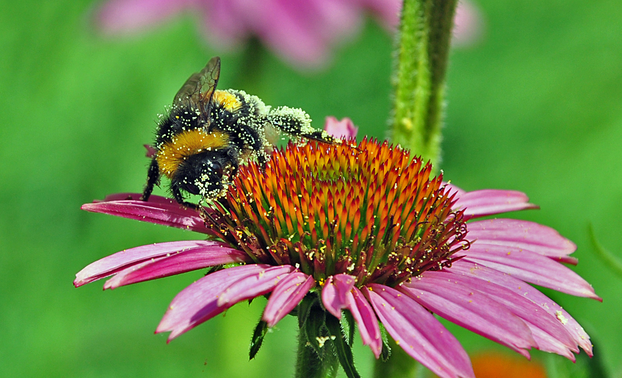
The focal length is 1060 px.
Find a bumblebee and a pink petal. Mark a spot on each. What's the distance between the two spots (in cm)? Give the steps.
Bumblebee: at (215, 135), depth ≈ 14.8 cm
Pink petal: at (518, 307), depth ≈ 12.8 cm
Offset in the image plane ≈ 4.4 cm
Depth offset = 14.8 − 12.8 = 2.0 cm
Total distance = √(offset in the image plane² + depth offset²) = √(4.4² + 2.0²) = 4.8 cm
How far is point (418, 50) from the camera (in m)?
0.156
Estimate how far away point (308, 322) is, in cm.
12.9
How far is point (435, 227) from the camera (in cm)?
14.4
